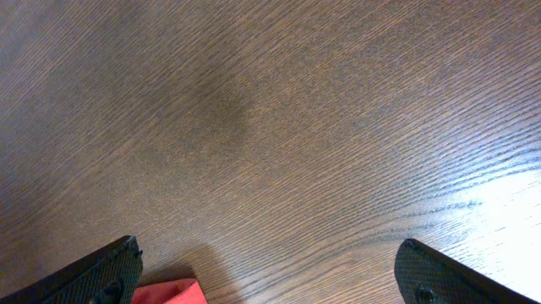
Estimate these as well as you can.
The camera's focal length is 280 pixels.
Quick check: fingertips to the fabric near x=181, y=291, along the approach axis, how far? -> Around 3.6 inches to go.
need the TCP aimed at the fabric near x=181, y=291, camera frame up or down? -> Should be down.
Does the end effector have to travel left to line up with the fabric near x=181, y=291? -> Yes.
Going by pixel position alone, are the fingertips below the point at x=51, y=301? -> No.
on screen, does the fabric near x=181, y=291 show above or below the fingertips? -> In the picture, the fabric near x=181, y=291 is below the fingertips.
